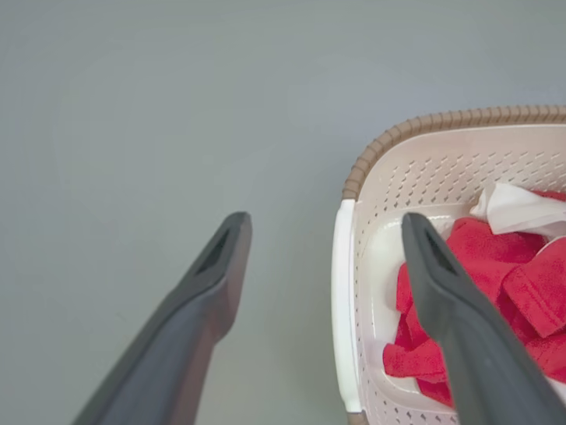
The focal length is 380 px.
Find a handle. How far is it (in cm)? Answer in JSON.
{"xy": [342, 302], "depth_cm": 18.9}
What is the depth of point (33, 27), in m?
0.423
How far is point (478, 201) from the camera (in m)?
0.330
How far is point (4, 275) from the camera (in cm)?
34.7
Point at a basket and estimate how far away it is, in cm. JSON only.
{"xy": [437, 170], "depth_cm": 29.0}
